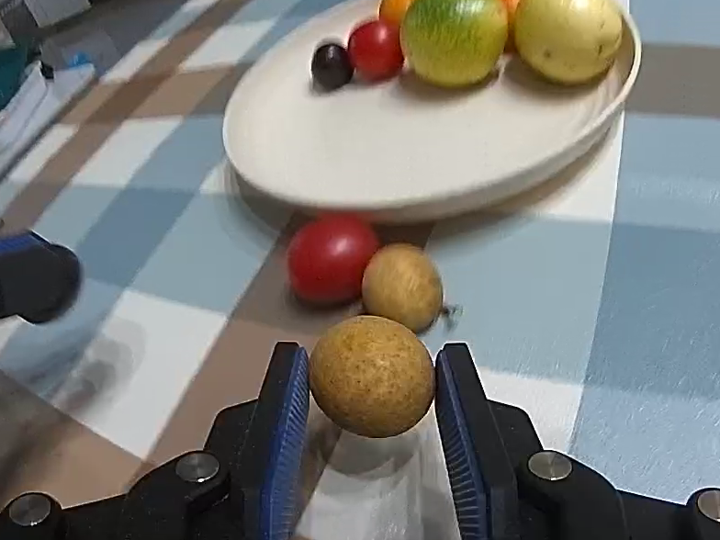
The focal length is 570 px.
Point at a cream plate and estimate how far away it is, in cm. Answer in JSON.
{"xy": [396, 149], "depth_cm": 22.7}
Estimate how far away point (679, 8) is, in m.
0.241
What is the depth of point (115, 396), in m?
0.186
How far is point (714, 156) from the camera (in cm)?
17.0
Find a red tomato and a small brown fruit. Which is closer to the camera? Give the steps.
Red tomato: pixel (330, 253), depth ~ 16.6 cm
Small brown fruit: pixel (370, 368), depth ~ 11.0 cm
Comparison: 11.0 < 16.6
Answer: small brown fruit
